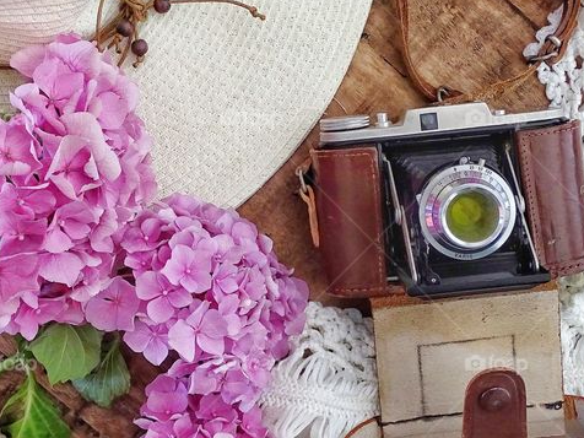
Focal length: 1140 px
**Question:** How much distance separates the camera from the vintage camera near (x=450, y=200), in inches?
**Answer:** 22.0in

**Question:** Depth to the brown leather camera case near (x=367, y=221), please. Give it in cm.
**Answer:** 56.7cm

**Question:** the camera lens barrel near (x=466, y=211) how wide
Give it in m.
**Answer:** 0.048m

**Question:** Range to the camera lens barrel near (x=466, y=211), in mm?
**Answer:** 564mm

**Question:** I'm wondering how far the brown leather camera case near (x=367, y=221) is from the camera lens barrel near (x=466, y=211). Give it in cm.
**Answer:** 4.9cm

